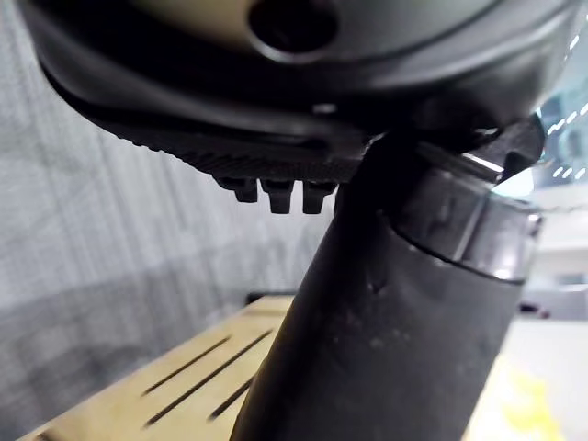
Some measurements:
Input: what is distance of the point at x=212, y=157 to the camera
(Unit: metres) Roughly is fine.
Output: approx. 0.07 metres
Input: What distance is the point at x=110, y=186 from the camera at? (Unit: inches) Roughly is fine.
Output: approx. 27 inches
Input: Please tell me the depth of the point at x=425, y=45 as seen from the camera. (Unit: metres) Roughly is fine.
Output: approx. 0.04 metres
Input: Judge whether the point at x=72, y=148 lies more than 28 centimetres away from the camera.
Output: yes
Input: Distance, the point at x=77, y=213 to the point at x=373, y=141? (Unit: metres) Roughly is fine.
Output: approx. 0.78 metres
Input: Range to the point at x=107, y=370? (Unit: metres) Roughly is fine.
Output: approx. 0.64 metres
